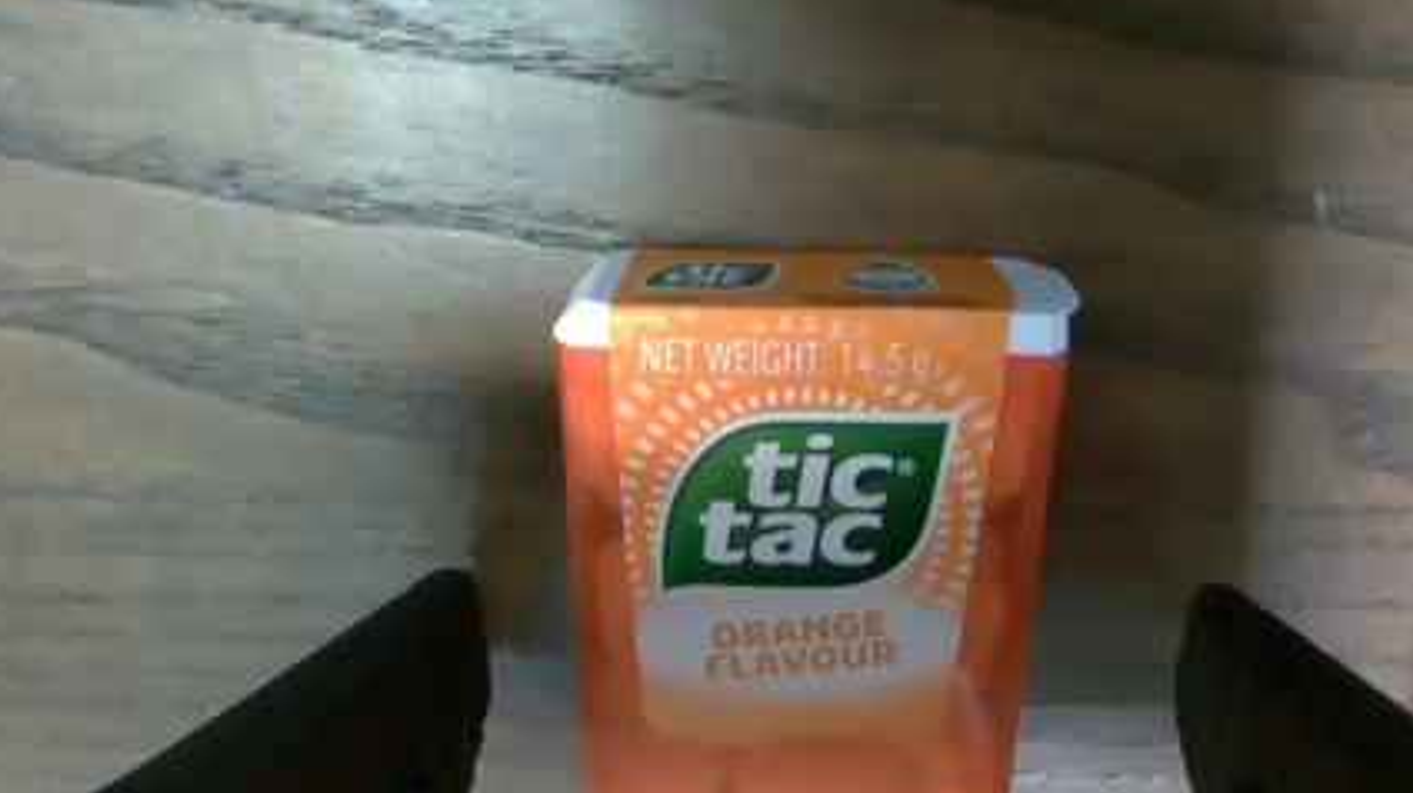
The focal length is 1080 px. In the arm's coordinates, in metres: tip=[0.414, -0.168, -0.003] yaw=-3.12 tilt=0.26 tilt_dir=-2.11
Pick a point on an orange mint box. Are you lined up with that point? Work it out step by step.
Orange mint box: at (808, 551)
Where the gripper would land: (812, 652)
Gap right in the image ≈ -0.002 m
Gap up in the image ≈ 0.018 m
Image right, in the arm's axes = (cos(yaw), sin(yaw)) = (cos(-3.12), sin(-3.12)) = (-1.000, -0.022)
Image up, in the arm's axes = (-sin(yaw), cos(yaw)) = (0.022, -1.000)
Move = gap right × image right + gap up × image up = -0.002 × (-1.000, -0.022) + 0.018 × (0.022, -1.000) = (0.002, -0.018) m
New position = tip + move = (0.414, -0.168) + (0.002, -0.018) = (0.416, -0.186) m
Distance to move = √(0.002² + (-0.018)²) = 0.018 m
Lined up (within 0.02 m)? 0.018 < 0.02, so yes
